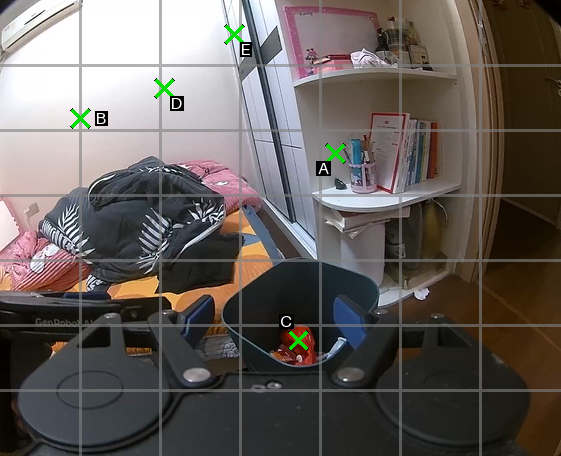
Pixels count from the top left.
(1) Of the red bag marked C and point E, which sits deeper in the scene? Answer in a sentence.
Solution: The farther one is point E.
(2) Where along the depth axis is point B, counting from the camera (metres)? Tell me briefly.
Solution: 1.408 m from the camera.
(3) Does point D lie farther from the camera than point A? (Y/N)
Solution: Y
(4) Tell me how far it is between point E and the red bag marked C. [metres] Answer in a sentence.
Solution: It comes to 1.803 m.
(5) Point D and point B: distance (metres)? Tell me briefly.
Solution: Roughly 0.713 m.
